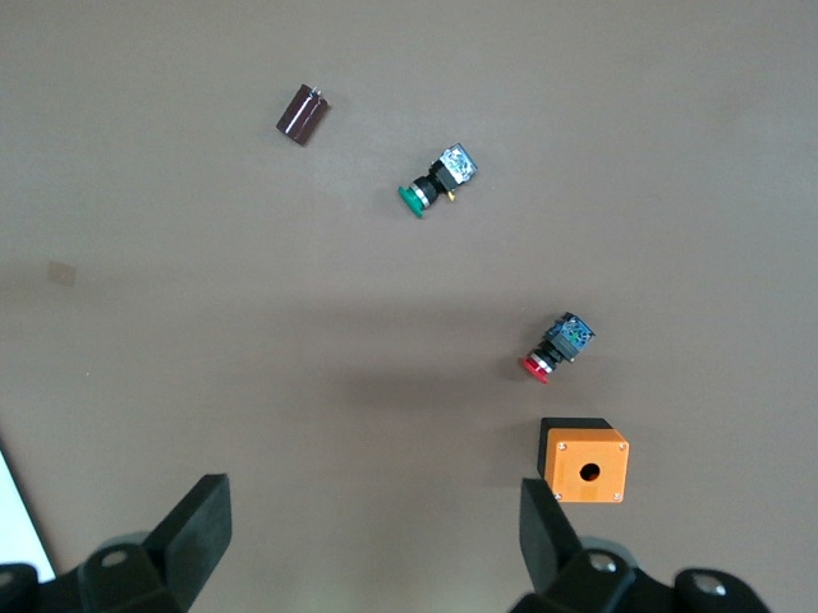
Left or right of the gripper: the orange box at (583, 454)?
Right.
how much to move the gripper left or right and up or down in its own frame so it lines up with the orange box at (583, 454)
Right 194 mm; down 133 mm.
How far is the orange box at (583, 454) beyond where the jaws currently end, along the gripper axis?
Around 338 mm.
